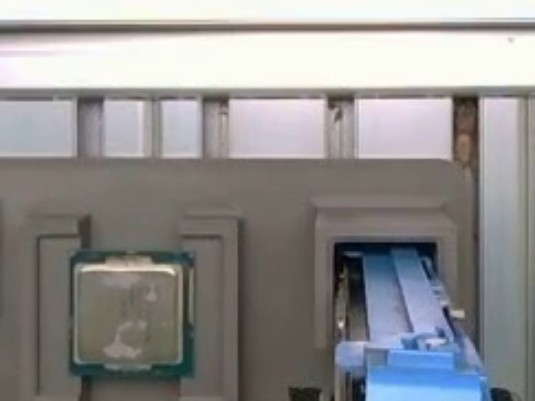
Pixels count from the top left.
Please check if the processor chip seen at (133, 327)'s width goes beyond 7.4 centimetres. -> no
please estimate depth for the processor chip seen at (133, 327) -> Somewhere near 0.26 metres.
